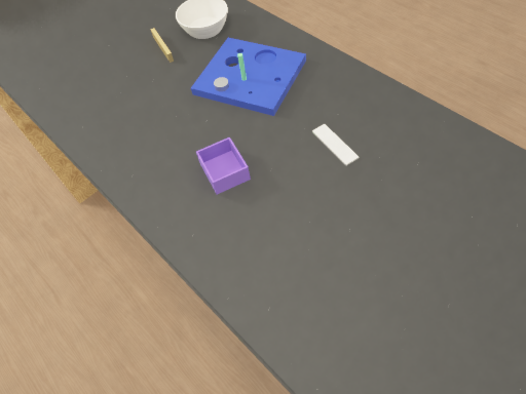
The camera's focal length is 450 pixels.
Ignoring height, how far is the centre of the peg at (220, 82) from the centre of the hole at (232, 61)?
about 69 mm
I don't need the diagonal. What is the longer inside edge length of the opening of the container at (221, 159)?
about 65 mm
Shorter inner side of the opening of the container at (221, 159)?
about 54 mm
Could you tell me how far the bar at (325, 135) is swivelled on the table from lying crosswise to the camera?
about 57 degrees
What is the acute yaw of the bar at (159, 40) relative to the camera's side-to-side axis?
about 62 degrees
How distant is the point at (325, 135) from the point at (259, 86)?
about 159 mm
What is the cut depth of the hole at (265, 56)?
about 7 mm
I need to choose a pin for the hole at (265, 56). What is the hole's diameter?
about 42 mm
